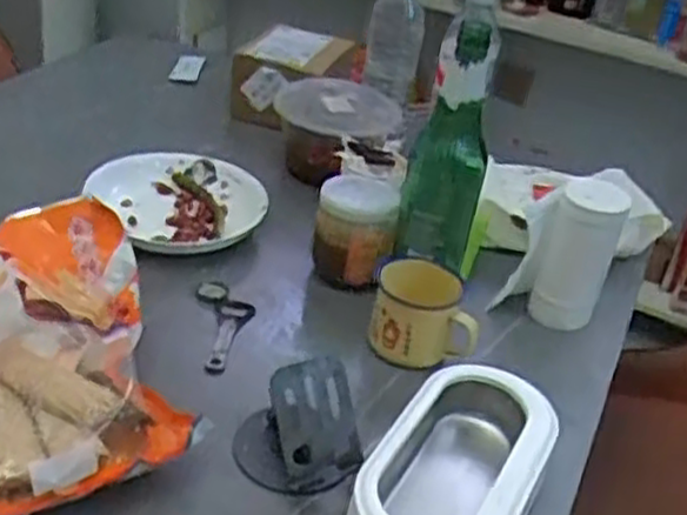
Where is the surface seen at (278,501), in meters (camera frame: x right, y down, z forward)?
(-0.044, 0.166, 0.597)

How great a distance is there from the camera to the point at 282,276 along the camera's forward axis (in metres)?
0.82

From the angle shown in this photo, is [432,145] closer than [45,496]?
No

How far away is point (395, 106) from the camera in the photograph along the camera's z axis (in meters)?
1.00

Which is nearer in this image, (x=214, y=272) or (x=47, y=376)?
(x=47, y=376)

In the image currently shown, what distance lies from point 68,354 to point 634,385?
0.75m

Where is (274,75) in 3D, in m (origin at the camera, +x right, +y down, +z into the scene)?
(-0.081, -0.214, 1.031)

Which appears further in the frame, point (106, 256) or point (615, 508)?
point (615, 508)

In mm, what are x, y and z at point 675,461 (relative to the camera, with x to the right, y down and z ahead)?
(397, 244, 1053)

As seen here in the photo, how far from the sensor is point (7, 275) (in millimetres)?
623

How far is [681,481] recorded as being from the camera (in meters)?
1.04

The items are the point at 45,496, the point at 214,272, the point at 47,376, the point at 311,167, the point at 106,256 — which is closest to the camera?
the point at 45,496

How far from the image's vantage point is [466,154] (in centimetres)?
75.6

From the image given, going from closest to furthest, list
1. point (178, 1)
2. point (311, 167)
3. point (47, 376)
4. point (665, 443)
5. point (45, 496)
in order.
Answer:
point (45, 496), point (47, 376), point (311, 167), point (665, 443), point (178, 1)

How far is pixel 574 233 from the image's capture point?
77.0 cm

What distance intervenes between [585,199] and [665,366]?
431 mm

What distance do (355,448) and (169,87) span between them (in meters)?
0.68

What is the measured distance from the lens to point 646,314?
1.97 meters

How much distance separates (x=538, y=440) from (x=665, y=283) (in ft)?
5.16

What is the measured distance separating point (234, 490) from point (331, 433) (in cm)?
7.9

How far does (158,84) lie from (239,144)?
7.21 inches

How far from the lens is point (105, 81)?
1.17 m

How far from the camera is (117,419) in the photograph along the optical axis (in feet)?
1.91
